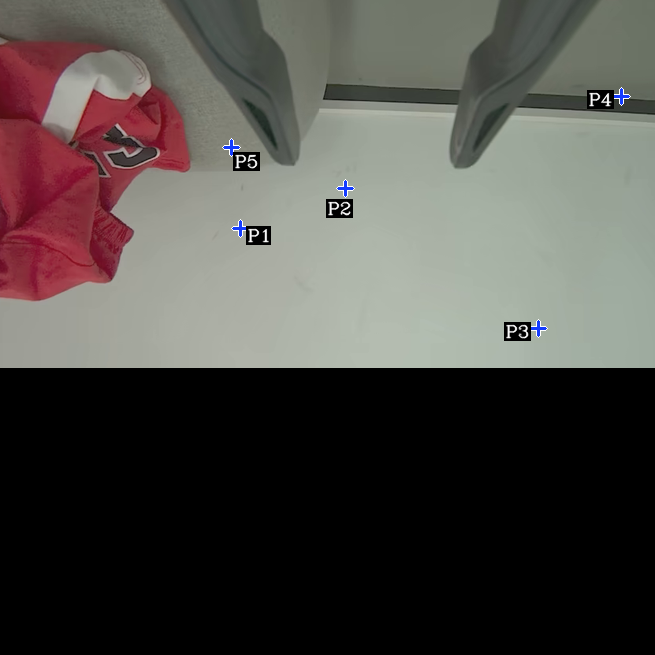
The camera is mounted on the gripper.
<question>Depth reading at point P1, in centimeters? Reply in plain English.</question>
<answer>The depth at point P1 is 72.0 centimeters.</answer>
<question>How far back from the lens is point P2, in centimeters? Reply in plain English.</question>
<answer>In camera coordinates, point P2 has a depth of 74.1 centimeters.</answer>
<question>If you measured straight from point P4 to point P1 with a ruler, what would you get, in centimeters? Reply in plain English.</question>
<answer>distance from point P4 to point P1 is roughly 86.7 centimeters</answer>
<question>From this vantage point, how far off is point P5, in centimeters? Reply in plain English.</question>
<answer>The distance from the camera to point P5 comes out to 44.9 centimeters.</answer>
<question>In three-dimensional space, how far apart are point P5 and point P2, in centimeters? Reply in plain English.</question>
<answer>The 3D distance between point P5 and point P2 comes to 33.0 centimeters.</answer>
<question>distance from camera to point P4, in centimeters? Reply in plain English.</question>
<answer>In this image, the depth of point P4 is roughly 78.4 centimeters.</answer>
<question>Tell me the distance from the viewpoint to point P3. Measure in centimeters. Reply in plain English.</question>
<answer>The camera is separated from point P3 by 60.4 centimeters.</answer>
